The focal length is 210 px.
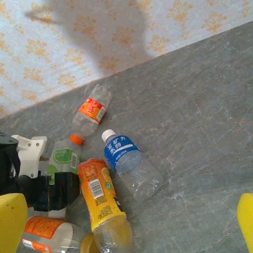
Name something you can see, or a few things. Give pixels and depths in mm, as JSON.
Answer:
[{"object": "grey stone table", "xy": [216, 104], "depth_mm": 433}, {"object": "orange-label bottle", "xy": [91, 110], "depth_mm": 504}, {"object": "lime-label bottle", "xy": [65, 158], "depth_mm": 460}, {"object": "blue-label bottle", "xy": [128, 161], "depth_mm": 388}, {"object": "orange-sleeved bottle", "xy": [101, 203], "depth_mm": 365}]

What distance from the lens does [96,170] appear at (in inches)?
16.02

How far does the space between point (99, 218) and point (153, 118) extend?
240 millimetres

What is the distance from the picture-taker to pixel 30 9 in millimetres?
458

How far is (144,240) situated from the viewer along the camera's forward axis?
0.364 m

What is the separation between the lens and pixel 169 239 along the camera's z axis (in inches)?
13.72

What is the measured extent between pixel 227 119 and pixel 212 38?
0.788 ft

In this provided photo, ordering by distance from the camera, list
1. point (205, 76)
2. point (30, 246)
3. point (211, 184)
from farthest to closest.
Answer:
point (205, 76), point (30, 246), point (211, 184)

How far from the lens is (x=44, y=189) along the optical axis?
0.361 meters

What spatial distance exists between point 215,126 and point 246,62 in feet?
0.560

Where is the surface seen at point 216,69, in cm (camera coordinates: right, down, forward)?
(20.6, -13.0, 47.5)

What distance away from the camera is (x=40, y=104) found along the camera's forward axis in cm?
68.8

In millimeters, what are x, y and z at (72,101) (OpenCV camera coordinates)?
(-159, -73, 627)

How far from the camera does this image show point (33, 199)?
358 millimetres

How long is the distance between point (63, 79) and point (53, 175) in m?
0.330

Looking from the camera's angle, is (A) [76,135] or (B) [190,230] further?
(A) [76,135]

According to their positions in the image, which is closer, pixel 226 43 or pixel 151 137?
pixel 151 137

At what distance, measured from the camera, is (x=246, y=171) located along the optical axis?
0.350 metres
